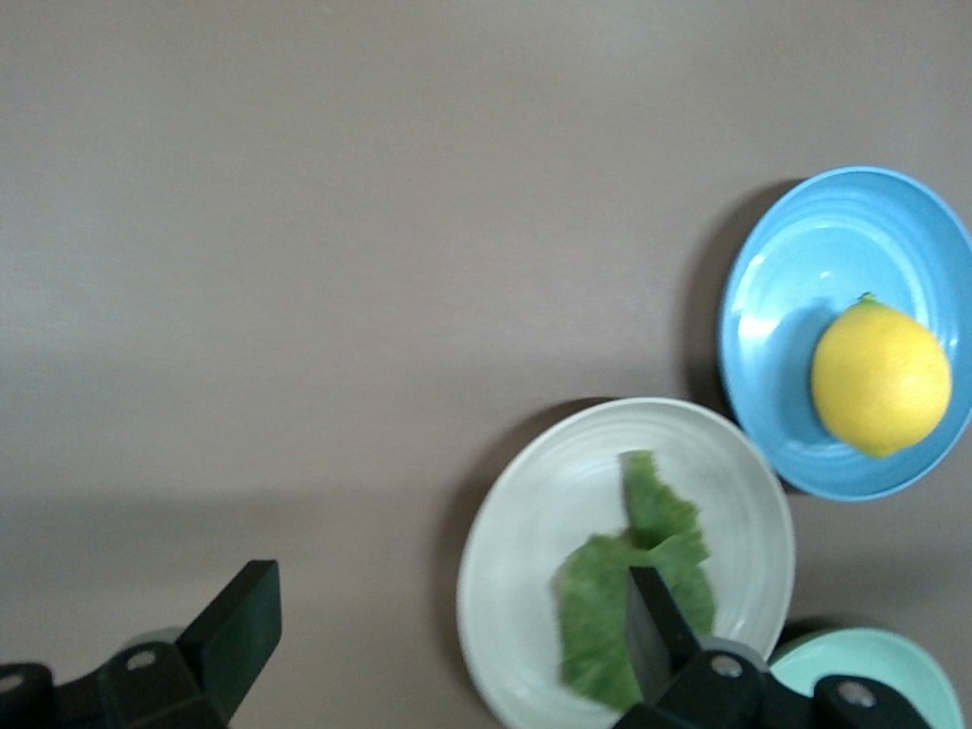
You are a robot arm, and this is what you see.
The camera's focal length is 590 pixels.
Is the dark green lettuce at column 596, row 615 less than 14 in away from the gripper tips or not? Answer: yes
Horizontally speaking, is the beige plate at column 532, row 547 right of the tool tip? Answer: yes
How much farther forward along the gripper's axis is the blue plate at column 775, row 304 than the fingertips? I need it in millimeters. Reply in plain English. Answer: The along-axis distance from the fingertips to the blue plate at column 775, row 304 works out to 197 mm.
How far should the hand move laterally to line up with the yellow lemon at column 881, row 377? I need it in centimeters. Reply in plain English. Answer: Centering the tool tip on the yellow lemon at column 881, row 377 calls for a sideways translation of 21.8 cm right.
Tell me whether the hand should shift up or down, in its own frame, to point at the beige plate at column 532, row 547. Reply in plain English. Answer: In the end effector's frame, pointing straight at the beige plate at column 532, row 547 requires the gripper to move down.
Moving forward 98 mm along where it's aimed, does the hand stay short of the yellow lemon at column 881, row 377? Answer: yes
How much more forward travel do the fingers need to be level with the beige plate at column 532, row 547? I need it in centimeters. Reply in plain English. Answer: The beige plate at column 532, row 547 lies ahead of the gripper tips, along the gripper axis, by 15.1 cm.
